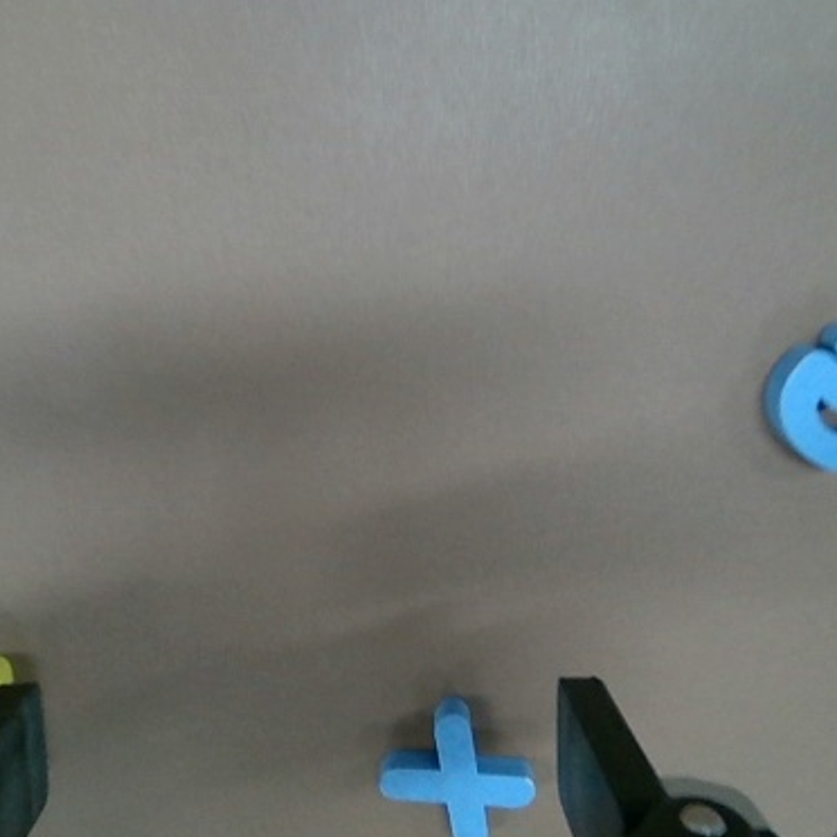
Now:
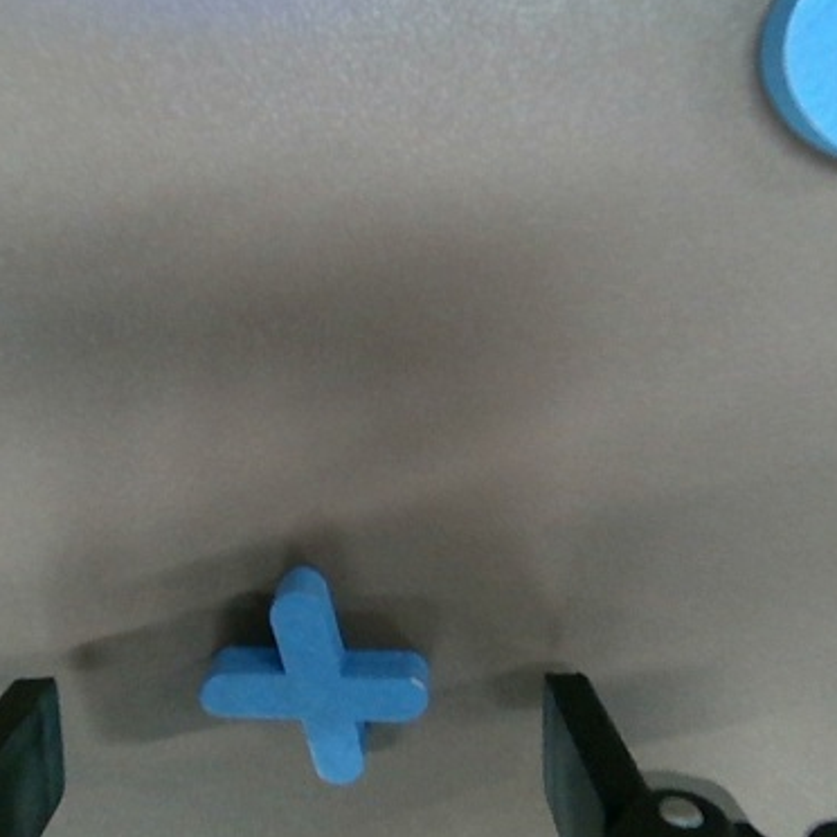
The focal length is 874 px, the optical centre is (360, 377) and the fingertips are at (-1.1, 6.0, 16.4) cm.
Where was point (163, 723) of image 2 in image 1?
[349, 803]
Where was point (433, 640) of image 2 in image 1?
[537, 751]
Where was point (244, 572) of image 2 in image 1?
[413, 699]
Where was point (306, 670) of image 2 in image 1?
[454, 768]
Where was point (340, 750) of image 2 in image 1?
[473, 826]
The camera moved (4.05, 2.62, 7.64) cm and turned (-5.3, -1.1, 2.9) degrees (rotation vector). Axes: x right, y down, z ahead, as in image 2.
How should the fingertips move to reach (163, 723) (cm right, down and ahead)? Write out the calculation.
Same point in image 1: (349, 803)
Lens distortion: small
Corrected for the turn = (349, 803) rotated by (5.3, 1.1, -2.9) degrees = (385, 707)
Disparity in x = 385 - 163 = 222 px
Pixels from centre = 385 - 360 = 25 px
Depth = (focal length × move right - pixels from centre × move ahead) / disparity = (874 × 4.05 - 25 × 7.64) / 222 = (3539.7 - 191) / 222 = 3348.7 / 222 = 15.1 cm
Right of the camera = (x - centre x) × depth / focal length = (163 - 360) × 15.1 / 874 = -3.4 cm
Down from the camera = (y - centre y) × depth / focal length = (723 - 377) × 15.1 / 874 = 6.0 cm
From the fingertips = (right, down, depth) - fingertips = (-3.4, 6.0, 15.1) - (-1.1, 6.0, 16.4) = (-2.3, 0.0, -1.3) cm
Is that point where the fingertips would close? maybe
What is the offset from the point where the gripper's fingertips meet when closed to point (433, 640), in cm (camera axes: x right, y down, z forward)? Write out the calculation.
Same point in image 1: (537, 751)
Lens distortion: small
Corrected for the turn = (537, 751) rotated by (5.3, 1.1, -2.9) degrees = (564, 651)
Disparity in x = 564 - 433 = 131 px
Pixels from centre = 564 - 360 = 204 px
Depth = (focal length × move right - pixels from centre × move ahead) / disparity = (874 × 4.05 - 204 × 7.64) / 131 = (3539.7 - 1558.56) / 131 = 1981.14 / 131 = 15.1 cm
Right of the camera = (x - centre x) × depth / focal length = (433 - 360) × 15.1 / 874 = 1.3 cm
Down from the camera = (y - centre y) × depth / focal length = (640 - 377) × 15.1 / 874 = 4.5 cm
From the fingertips = (right, down, depth) - fingertips = (1.3, 4.5, 15.1) - (-1.1, 6.0, 16.4) = (2.4, -1.5, -1.3) cm
Is that point where the fingertips would close? maybe
